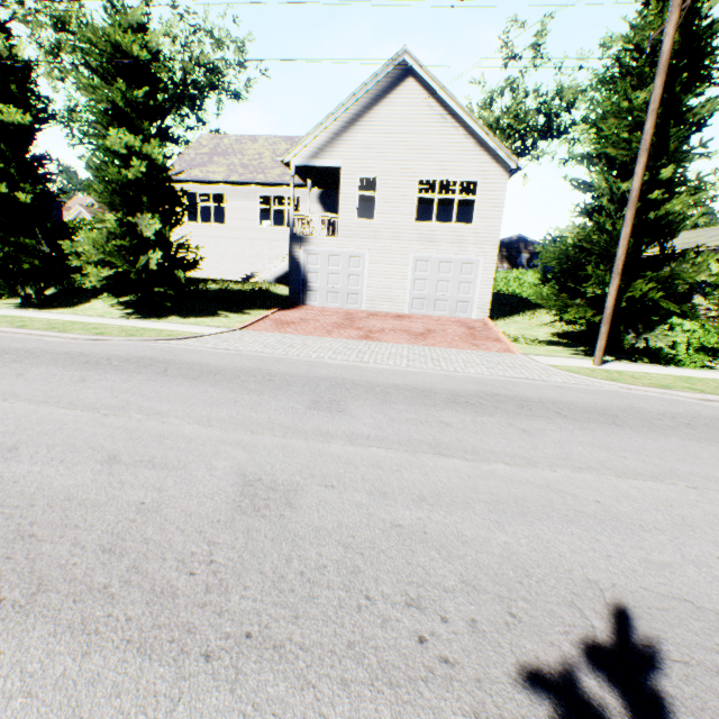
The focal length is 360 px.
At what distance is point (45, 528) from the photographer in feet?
10.2

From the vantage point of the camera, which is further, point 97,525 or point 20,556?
point 97,525

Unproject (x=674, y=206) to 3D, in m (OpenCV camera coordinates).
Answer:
(8.81, -4.29, 10.05)

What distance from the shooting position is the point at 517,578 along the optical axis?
2.92 meters

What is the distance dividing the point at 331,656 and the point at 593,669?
1.65 metres

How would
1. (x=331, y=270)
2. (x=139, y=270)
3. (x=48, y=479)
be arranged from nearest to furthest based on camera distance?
(x=48, y=479) → (x=139, y=270) → (x=331, y=270)

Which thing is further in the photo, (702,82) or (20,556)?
(702,82)

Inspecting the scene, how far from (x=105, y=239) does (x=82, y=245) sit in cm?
85

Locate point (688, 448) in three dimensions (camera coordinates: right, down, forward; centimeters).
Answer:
(507, 138, 554)

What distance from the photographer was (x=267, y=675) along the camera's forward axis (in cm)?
211

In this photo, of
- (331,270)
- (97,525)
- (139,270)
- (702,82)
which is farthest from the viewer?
(331,270)

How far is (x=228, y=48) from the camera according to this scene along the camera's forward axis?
29.6m

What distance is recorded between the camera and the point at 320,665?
2.18m

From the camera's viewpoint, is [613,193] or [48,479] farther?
[613,193]

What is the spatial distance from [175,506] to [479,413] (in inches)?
193

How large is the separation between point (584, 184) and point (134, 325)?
1592 cm

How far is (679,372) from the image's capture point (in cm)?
1058

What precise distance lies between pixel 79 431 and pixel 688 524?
7.32m

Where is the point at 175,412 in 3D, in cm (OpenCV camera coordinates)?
(-289, 84, 565)

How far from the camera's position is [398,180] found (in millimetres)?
16922

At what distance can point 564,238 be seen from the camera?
41.6 ft

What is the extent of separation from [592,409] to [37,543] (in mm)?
8329

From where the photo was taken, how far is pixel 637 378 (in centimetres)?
952
